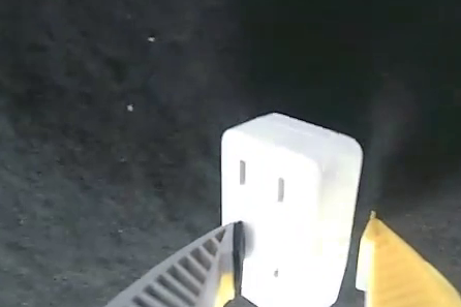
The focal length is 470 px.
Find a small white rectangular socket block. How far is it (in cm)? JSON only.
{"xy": [289, 169], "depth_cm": 10.2}
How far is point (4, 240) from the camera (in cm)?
16.8
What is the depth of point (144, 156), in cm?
14.1
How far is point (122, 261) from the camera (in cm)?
16.0
